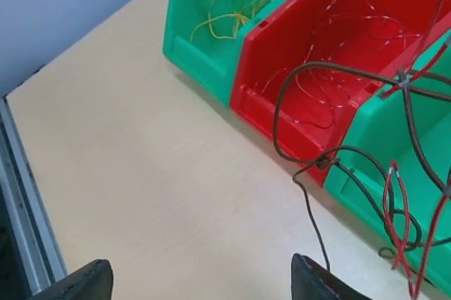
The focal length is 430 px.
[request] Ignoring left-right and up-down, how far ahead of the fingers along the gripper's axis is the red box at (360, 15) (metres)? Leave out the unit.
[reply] 0.297
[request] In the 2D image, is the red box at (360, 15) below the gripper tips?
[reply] no
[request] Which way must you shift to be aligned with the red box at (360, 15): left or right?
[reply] right
